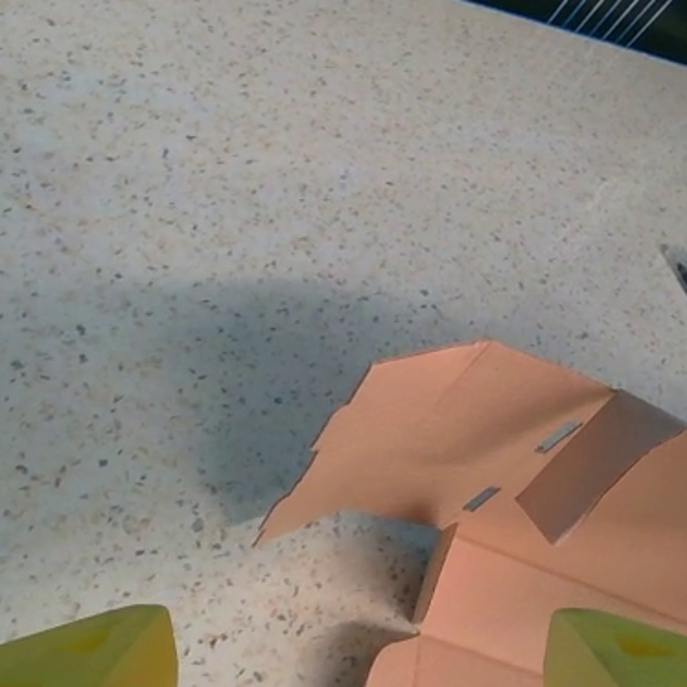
Input: Relative to where the hand is now, is the paper box at (573, 496) left or right?
a: left b: right
Output: b
Input: How far must the end effector move forward until its tips are level with the paper box at (573, 496)?
a: 18.4 cm b: 11.7 cm
Output: b
